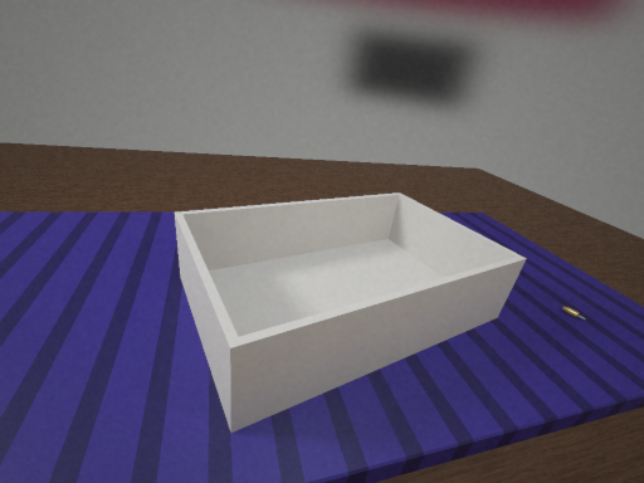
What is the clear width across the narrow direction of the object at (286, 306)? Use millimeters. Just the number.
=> 240
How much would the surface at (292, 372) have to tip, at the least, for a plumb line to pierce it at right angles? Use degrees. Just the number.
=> 90
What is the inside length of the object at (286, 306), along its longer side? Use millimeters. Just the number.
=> 388
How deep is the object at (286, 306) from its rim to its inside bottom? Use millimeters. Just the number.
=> 96
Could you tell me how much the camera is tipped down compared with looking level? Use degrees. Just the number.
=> 28
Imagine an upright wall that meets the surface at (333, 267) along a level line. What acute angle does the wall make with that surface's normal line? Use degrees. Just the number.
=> 0
